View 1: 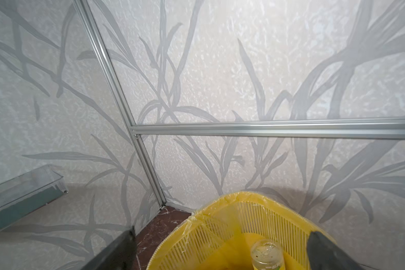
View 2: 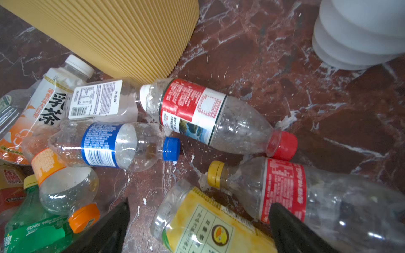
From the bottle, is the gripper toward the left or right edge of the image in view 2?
right
